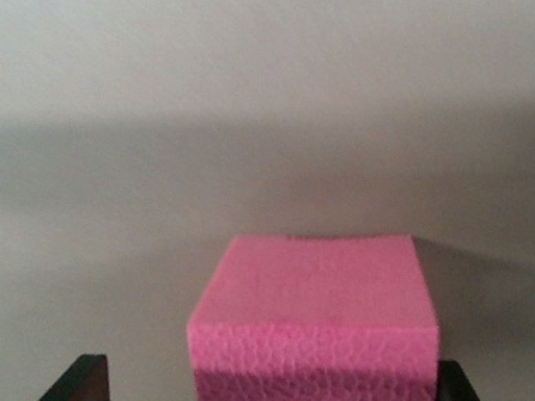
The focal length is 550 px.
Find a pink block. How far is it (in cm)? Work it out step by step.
Pixel: (314, 331)
Opposite edges: (194, 374), (435, 374)
Apparent size = 435 − 194 = 241 px
True size ≈ 5.9 cm
Depth = focal length × true size / apparent size = 550 × 5.9 / 241 = 13.5 cm
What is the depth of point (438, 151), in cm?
17.3
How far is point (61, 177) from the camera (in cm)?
18.6
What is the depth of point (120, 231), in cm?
19.0
